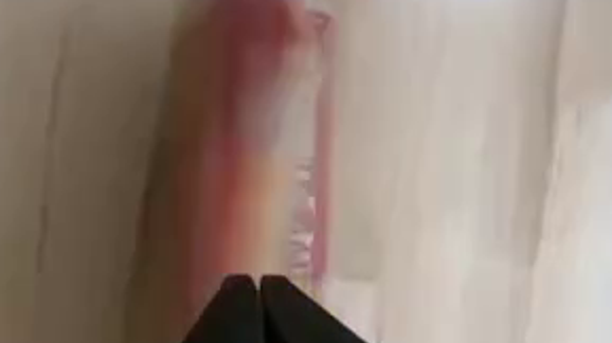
What's the depth to the spot at 407,3 in centimeters?
Answer:
24.7 cm
Which lies at the greater depth: the spot at 11,193 or the spot at 411,98?
Answer:
the spot at 411,98
Report the point-to-point distance between the spot at 37,276 and the spot at 471,26. I need it in centimeters.
Answer:
18.7 cm
Distance from camera: which is greater, the spot at 536,1 or the spot at 98,335?
Answer:
the spot at 536,1
I'm wondering how far the spot at 536,1 is from the spot at 98,335. I need it in centimeters.
Answer:
22.7 cm
What's the straight distance from the spot at 407,3 over to the spot at 11,193 in centimeters?
Answer:
15.3 cm
